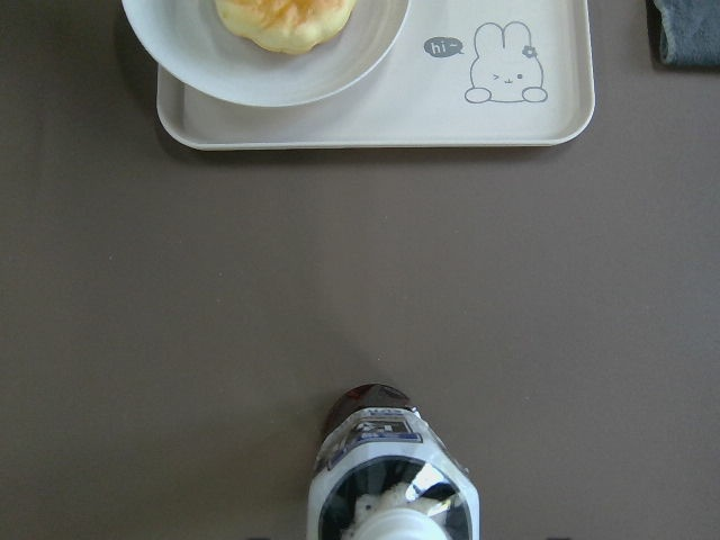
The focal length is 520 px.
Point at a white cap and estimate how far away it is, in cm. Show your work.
Pixel: (398, 523)
Opposite edges: (361, 524), (438, 524)
Apparent span = 438 - 361 = 77 px
Actual span ≈ 2.3 cm
Distance from the camera = focal length × actual span / apparent span = 520 × 2.3 / 77 = 15.5 cm
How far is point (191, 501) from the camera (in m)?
0.344
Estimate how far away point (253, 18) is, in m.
0.347
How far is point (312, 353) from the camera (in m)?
0.357
